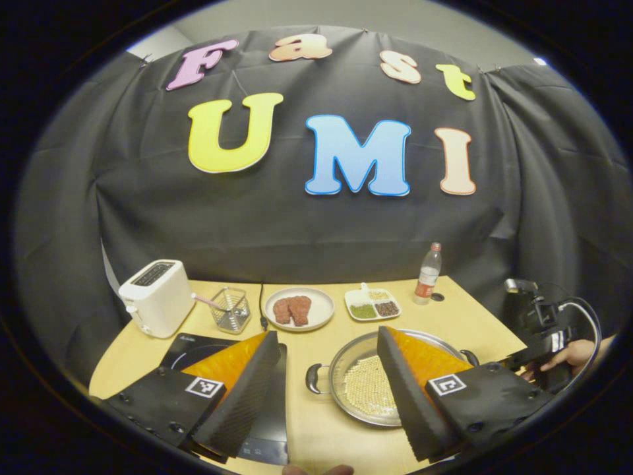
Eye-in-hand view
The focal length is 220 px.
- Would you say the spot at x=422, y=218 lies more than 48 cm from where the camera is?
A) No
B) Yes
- B
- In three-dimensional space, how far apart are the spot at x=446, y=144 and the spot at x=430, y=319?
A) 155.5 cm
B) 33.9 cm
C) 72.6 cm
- C
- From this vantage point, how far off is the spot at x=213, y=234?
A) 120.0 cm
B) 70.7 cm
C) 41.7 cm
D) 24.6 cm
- B
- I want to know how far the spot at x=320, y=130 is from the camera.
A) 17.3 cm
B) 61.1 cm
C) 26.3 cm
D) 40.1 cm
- B
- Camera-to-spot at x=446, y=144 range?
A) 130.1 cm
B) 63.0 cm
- B
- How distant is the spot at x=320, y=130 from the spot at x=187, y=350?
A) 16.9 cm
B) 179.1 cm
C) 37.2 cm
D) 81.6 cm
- D
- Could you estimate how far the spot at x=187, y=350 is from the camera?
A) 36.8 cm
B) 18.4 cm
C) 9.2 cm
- A
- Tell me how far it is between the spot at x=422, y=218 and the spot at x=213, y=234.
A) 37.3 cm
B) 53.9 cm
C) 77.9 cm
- C
